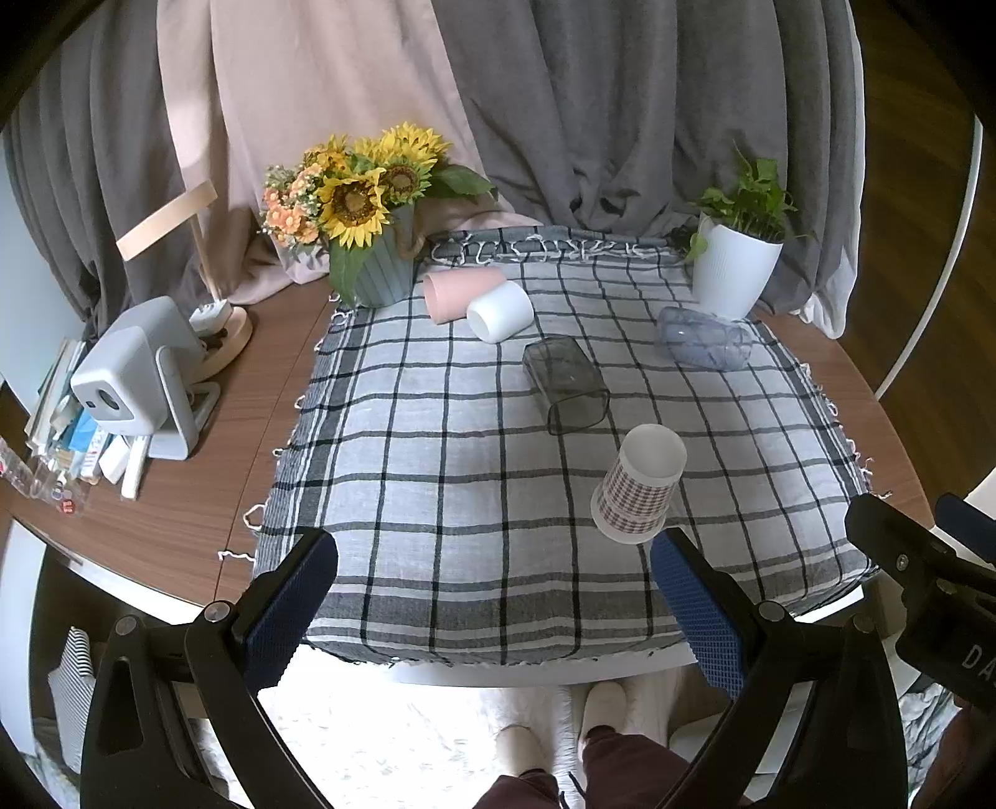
(1) Any idea how far the white cup at (500, 311) is from the white plant pot at (735, 274) (mm)? A rough figure will do.
Solution: 358 mm
(2) which one is more distant the plaid cloth or the pink cup at (453, 291)
Solution: The pink cup
(3) What's the grasp width for the white cup at (500, 311) (mm)? A rough figure will do.
Solution: 82 mm
(4) How far away from the viewer does the wooden table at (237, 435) sit (mm)? A rough figure will do.
Solution: 418 mm
